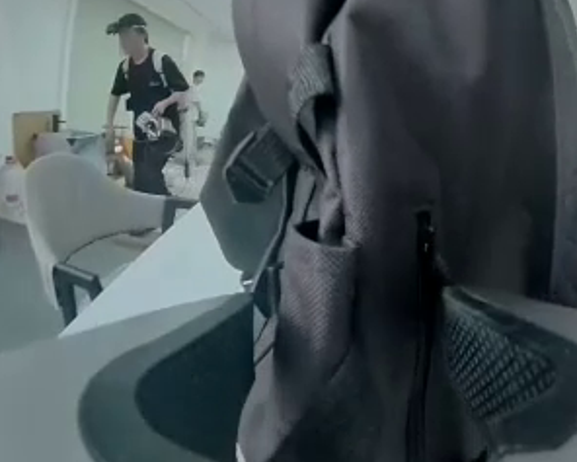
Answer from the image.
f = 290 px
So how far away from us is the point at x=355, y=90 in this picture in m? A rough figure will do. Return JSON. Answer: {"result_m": 0.08}
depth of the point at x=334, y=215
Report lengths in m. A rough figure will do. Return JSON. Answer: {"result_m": 0.09}
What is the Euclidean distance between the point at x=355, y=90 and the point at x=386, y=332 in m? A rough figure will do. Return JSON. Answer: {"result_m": 0.08}
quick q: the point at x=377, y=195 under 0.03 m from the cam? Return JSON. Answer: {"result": false}
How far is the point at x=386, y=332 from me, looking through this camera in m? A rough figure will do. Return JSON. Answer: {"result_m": 0.09}
